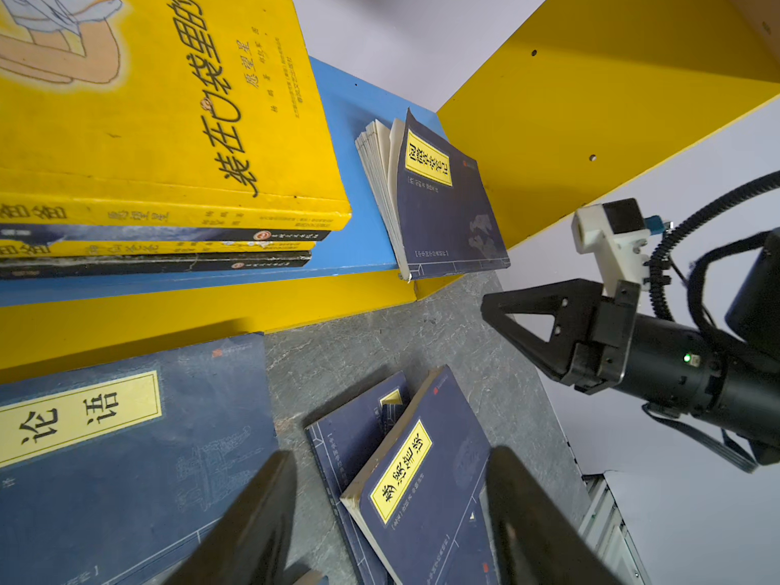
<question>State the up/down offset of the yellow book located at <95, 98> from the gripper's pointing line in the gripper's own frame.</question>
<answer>8.5 centimeters up</answer>
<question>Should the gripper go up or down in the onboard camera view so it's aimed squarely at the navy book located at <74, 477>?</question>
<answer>down</answer>
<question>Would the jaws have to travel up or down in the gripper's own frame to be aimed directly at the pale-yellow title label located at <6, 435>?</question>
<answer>down</answer>
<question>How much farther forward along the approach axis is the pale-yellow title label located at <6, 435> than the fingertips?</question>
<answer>7.1 centimeters</answer>
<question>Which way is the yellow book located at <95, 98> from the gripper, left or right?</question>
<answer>left</answer>
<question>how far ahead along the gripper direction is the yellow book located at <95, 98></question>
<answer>7.1 centimeters</answer>
